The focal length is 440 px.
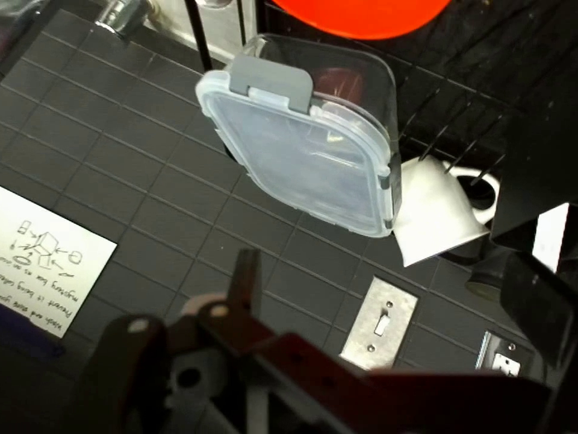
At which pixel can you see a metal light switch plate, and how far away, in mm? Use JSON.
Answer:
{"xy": [380, 325], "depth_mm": 563}

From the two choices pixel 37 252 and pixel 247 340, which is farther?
pixel 37 252

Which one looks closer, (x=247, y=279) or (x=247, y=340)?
(x=247, y=340)

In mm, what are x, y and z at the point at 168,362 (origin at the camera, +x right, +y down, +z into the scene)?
(-29, 36, 109)

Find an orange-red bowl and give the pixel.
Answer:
[369, 15]

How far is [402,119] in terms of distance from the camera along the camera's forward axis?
1.374 ft

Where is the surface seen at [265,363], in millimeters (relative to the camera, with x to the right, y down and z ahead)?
(-5, 29, 87)

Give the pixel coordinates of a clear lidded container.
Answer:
(300, 160)

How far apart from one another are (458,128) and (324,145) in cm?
17.0

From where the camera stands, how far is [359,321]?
1.848 ft

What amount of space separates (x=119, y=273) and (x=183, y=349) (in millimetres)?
490

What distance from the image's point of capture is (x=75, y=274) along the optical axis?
55.6 cm

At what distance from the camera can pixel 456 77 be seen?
36.2 centimetres

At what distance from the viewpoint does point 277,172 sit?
0.393 m

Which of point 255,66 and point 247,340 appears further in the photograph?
point 255,66

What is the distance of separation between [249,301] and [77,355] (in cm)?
50.0

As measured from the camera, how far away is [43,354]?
1.752 feet

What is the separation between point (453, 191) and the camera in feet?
1.424

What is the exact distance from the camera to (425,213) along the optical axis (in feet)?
1.422

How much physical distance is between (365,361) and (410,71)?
0.357 m

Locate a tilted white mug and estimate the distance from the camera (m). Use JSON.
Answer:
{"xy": [434, 208], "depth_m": 0.431}
